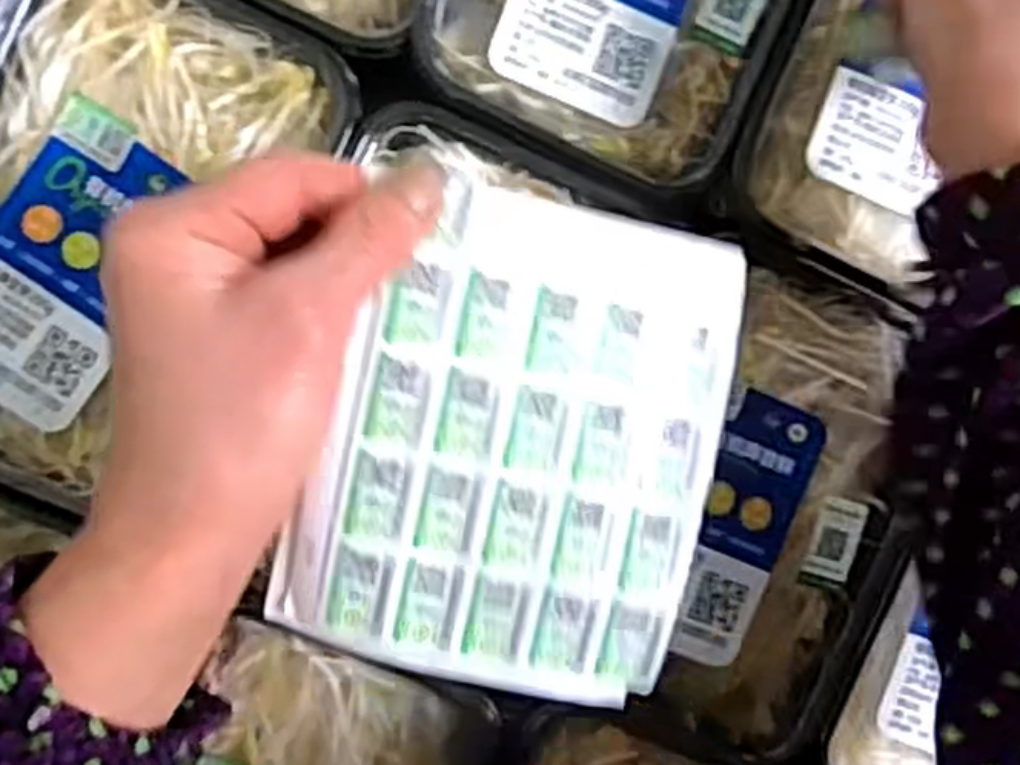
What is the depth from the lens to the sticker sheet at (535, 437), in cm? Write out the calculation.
Edge pixels: (576, 206), (451, 679)
True span parallel to the image plane ≈ 14.3 cm
Apparent span = √((576 - 451)² + (679 - 206)²) = 489 px
Focal length ≈ 1070 px
Distance = focal length · true span / apparent span = 1070 · 14.3 / 489 = 31.3 cm
